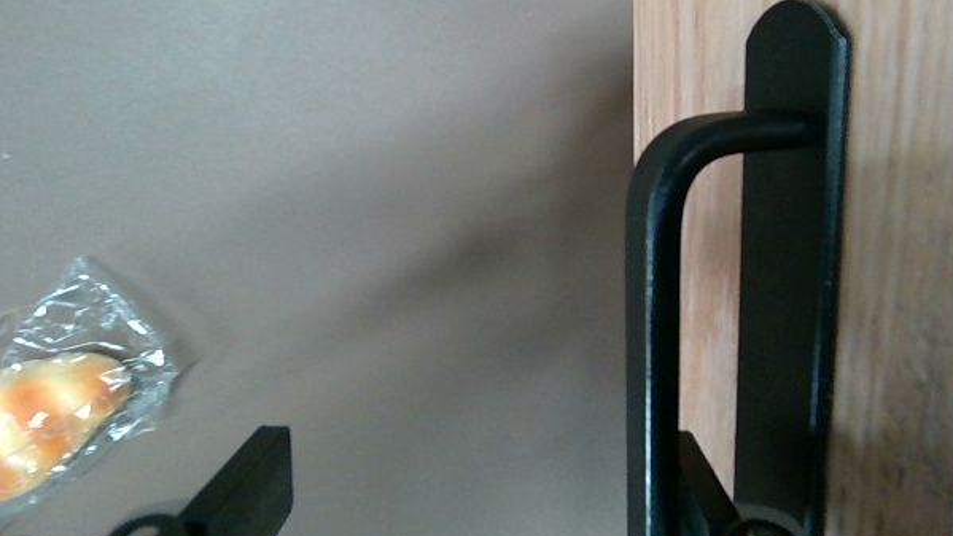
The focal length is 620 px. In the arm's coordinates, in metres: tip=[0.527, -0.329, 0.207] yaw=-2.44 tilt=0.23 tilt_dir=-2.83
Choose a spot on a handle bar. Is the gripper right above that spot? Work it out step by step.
Handle bar: at (645, 345)
Where the gripper would land: (417, 218)
Error right in the image: about 0.030 m
Error up in the image: about 0.034 m (measured in the arm's xy plane; from this camera angle, the point appears below the landing spot)
Image right, in the arm's axes = (cos(yaw), sin(yaw)) = (cos(-2.44), sin(-2.44)) = (-0.764, -0.645)
Image up, in the arm's axes = (-sin(yaw), cos(yaw)) = (0.645, -0.764)
Move = error right * image right + error up * image up = 0.030 * (-0.764, -0.645) + 0.034 * (0.645, -0.764) = (-0.001, -0.045) m
Goal = tip + move = (0.527, -0.329) + (-0.001, -0.045) = (0.526, -0.374) m
Length of the move = sqrt((-0.001)^2 + (-0.045)^2) = 0.045 m
Lined up (within 0.02 m)? 0.045 >= 0.02, so no
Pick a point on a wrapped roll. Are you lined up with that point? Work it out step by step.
Wrapped roll: at (66, 387)
Where the gripper would land: (417, 218)
Error right in the image: about -0.181 m
Error up in the image: about -0.068 m
Image right, in the arm's axes = (cos(yaw), sin(yaw)) = (cos(-2.44), sin(-2.44)) = (-0.764, -0.645)
Image up, in the arm's axes = (-sin(yaw), cos(yaw)) = (0.645, -0.764)
Move = error right * image right + error up * image up = -0.181 * (-0.764, -0.645) + (-0.068) * (0.645, -0.764) = (0.094, 0.169) m
Goal = tip + move = (0.527, -0.329) + (0.094, 0.169) = (0.621, -0.160) m
Length of the move = sqrt(0.094^2 + 0.169^2) = 0.193 m
Lined up (within 0.02 m)? 0.193 >= 0.02, so no
